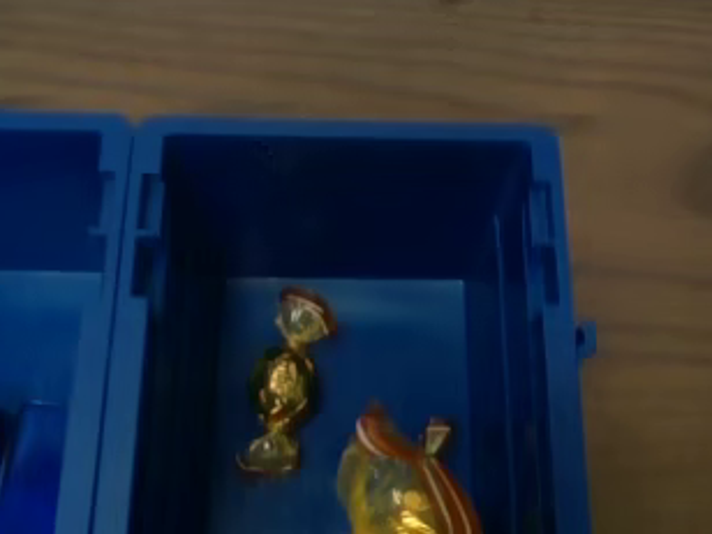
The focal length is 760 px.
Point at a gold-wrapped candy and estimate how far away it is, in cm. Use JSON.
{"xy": [285, 377], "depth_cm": 22.5}
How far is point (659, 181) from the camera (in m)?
0.271
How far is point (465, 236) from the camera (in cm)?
22.3
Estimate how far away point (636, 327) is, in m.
0.252
